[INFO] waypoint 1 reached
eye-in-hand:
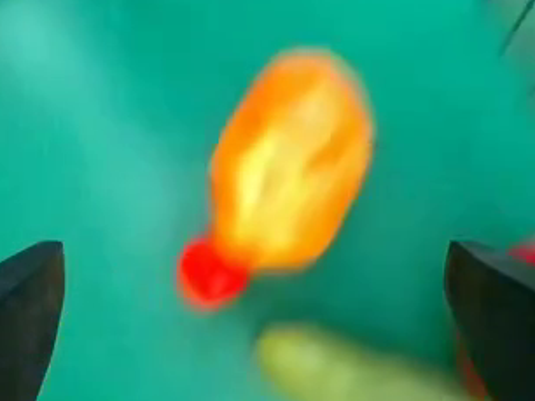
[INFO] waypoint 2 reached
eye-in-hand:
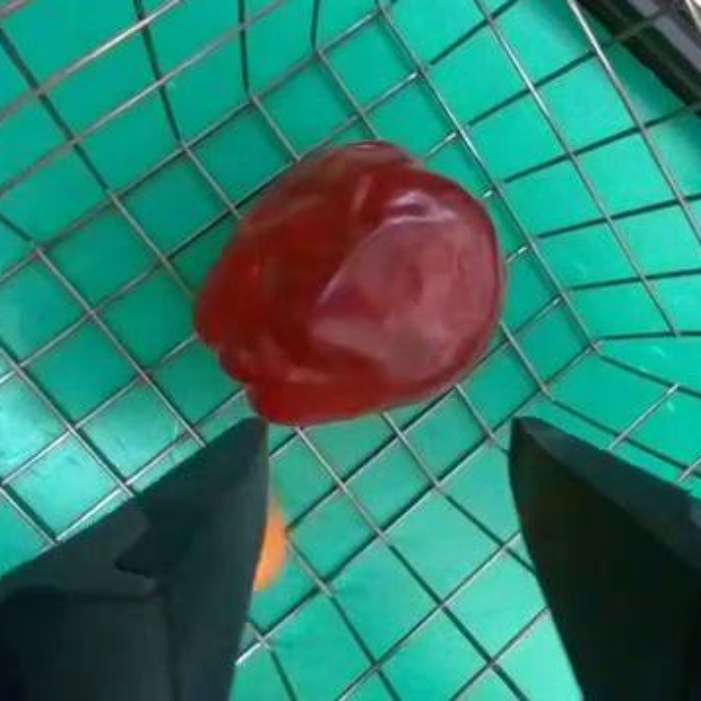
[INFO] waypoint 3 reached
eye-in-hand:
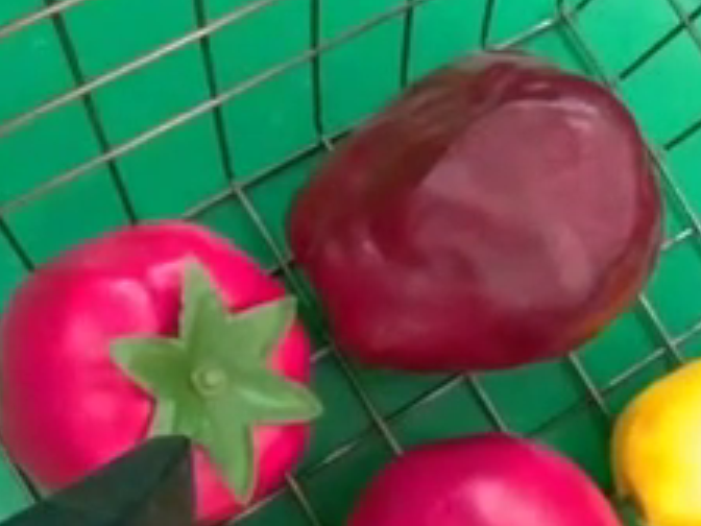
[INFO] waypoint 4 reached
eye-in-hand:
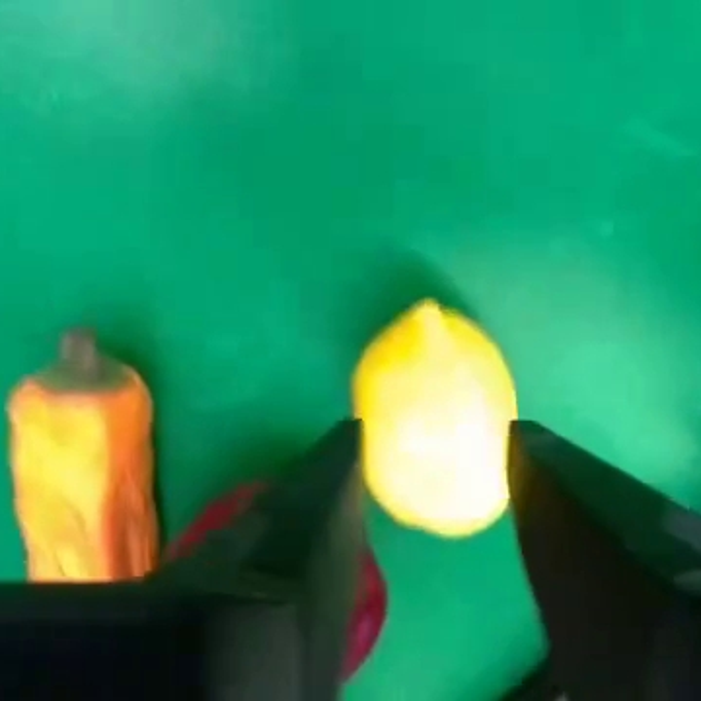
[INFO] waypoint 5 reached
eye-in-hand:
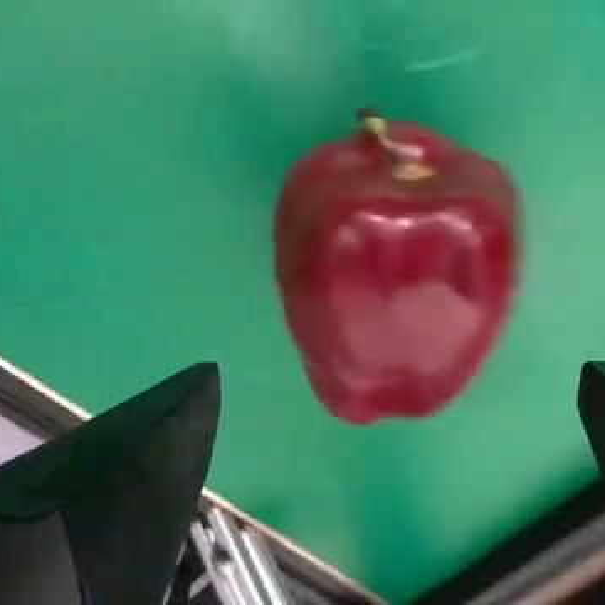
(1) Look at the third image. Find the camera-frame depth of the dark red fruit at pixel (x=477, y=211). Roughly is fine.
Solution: 0.22m
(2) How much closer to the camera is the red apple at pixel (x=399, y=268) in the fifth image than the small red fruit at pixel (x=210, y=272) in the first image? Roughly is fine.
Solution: 0.12m
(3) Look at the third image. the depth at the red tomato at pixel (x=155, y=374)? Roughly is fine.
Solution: 0.20m
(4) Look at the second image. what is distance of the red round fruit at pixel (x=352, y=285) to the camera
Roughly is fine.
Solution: 0.15m
